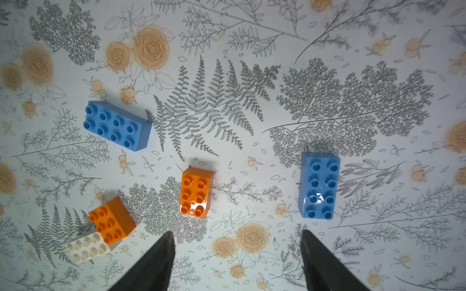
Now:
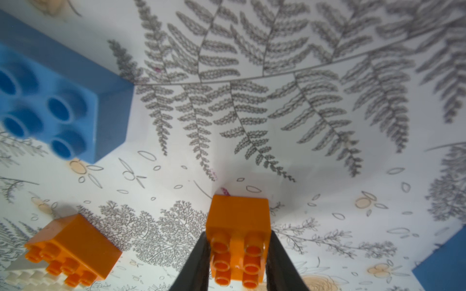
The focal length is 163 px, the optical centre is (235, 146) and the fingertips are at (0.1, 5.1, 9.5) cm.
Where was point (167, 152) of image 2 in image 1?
[163, 149]
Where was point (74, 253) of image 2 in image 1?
[113, 214]
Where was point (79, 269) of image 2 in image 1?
[113, 228]
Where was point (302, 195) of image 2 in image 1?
[224, 163]
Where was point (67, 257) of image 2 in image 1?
[109, 218]
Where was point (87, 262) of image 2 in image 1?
[118, 222]
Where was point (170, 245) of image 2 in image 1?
[165, 213]
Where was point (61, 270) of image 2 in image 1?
[103, 230]
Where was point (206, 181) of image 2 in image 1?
[181, 162]
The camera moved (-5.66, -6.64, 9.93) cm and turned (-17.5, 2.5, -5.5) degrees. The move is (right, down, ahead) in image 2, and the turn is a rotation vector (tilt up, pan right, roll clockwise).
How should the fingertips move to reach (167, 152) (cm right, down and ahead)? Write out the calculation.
Same point in image 1: (163, 149)
Lens distortion: small
With the camera's turn undone = (163, 149) rotated by (17.5, -2.5, 5.5) degrees = (153, 89)
Shift in y = 89 − 152 = -63 px
Pixels from centre = 89 − 146 = -57 px
Depth = (focal length × move down − pixels from centre × move ahead) / shift = (163 × (-6.64) − (-57) × 9.93) / (-63) = (-1082.32 − (-566.01)) / (-63) = -516.31 / (-63) = 8.2 cm
Right of the camera = (x − centre x) × depth / focal length = (167 − 235) × 8.2 / 163 = -3.4 cm
Down from the camera = (y − centre y) × depth / focal length = (152 − 146) × 8.2 / 163 = 0.3 cm
Offset = (right, down, depth) − fingertips = (-3.4, 0.3, 8.2) − (0.1, 5.1, 9.5) = (-3.5, -4.8, -1.3) cm
Is that point where the fingertips would close? no
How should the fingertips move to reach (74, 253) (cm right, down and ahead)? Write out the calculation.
Same point in image 1: (113, 214)
Lens distortion: small
With the camera's turn undone = (113, 214) rotated by (17.5, -2.5, 5.5) degrees = (107, 150)
Shift in y = 150 − 253 = -103 px
Pixels from centre = 150 − 146 = 4 px
Depth = (focal length × move down − pixels from centre × move ahead) / shift = (163 × (-6.64) − 4 × 9.93) / (-103) = (-1082.32 − 39.72) / (-103) = -1122.04 / (-103) = 10.9 cm
Right of the camera ≈ -10.8 cm
Down from the camera ≈ 6.7 cm
Offset = (right, down, depth) − fingertips = (-10.8, 6.7, 10.9) − (0.1, 5.1, 9.5) = (-10.9, 1.6, 1.4) cm
Is that point where the fingertips would close? no
